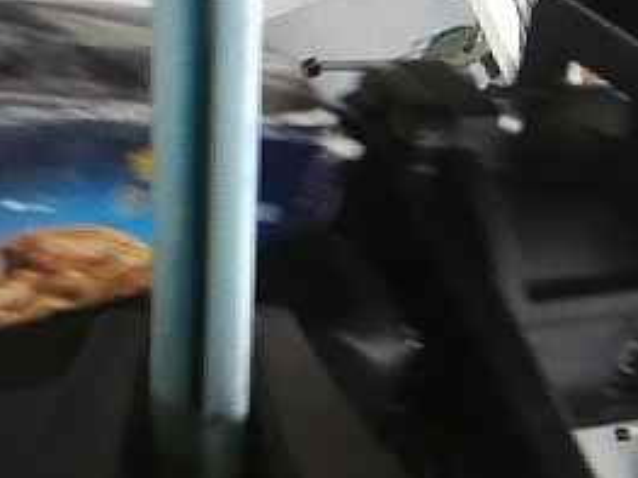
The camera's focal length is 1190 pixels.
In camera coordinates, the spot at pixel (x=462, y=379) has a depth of 0.190 meters.
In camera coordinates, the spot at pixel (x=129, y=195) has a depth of 0.172 meters.
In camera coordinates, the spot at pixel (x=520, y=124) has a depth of 0.222 meters.
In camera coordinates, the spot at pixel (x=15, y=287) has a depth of 0.172 meters.
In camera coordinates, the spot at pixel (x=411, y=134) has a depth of 0.207 meters.
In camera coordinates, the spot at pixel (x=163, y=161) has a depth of 0.099 meters.
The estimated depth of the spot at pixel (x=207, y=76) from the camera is 0.096 meters.
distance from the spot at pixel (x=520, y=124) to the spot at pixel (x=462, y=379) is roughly 0.055 meters
